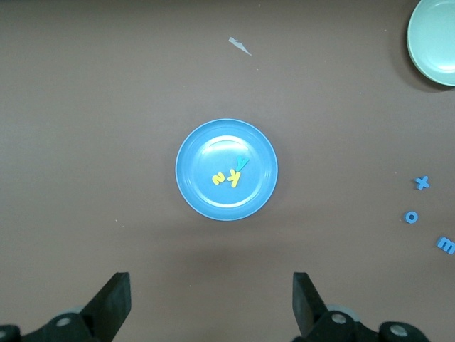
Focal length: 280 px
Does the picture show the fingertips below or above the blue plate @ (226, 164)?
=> below
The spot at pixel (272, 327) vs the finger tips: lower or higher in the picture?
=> lower
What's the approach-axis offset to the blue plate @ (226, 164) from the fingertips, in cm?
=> ~39.2 centimetres
